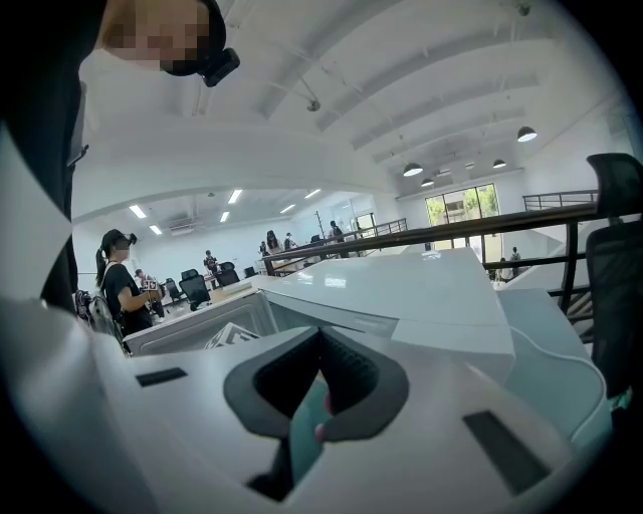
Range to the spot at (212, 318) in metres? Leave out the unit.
0.29

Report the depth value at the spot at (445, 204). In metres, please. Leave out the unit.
4.51

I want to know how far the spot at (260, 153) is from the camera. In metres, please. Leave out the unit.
2.38

